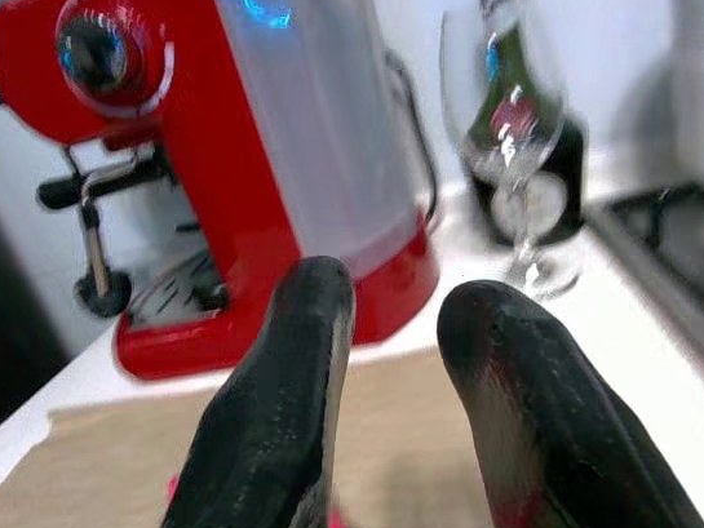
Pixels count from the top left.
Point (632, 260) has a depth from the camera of 36.7 cm.
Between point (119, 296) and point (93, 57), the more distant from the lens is point (119, 296).
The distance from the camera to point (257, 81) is 31.0 cm.
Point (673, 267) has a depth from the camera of 33.6 cm.
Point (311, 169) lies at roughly 33.1 cm from the camera.
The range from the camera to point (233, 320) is 37.5 cm.
